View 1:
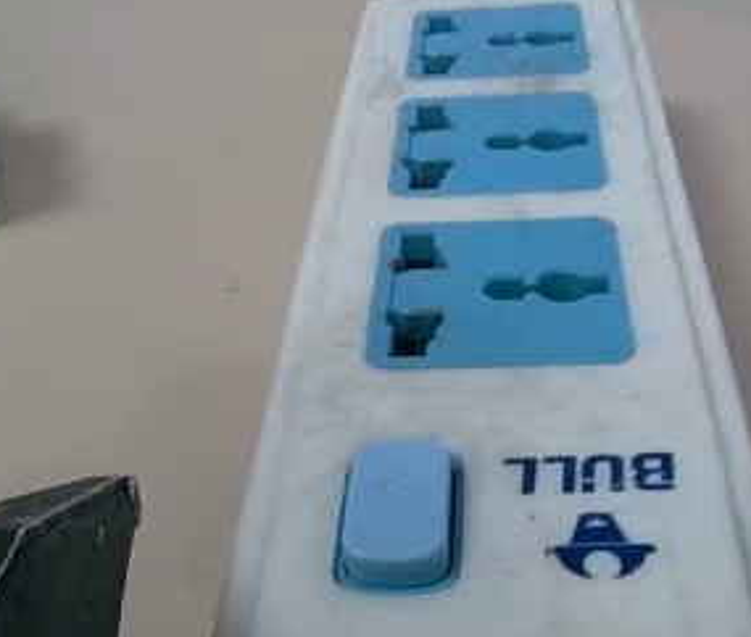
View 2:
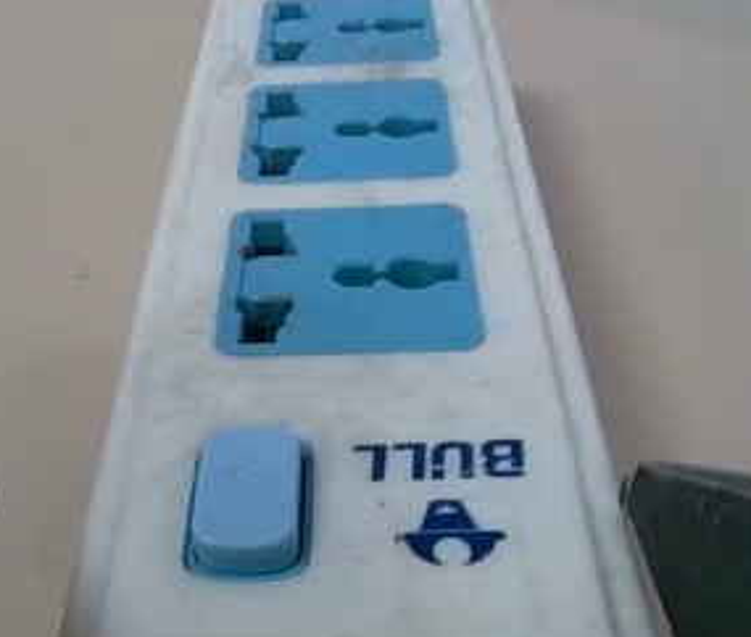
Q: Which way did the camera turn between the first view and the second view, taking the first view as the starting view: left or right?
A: Right
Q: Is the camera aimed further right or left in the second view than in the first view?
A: Right
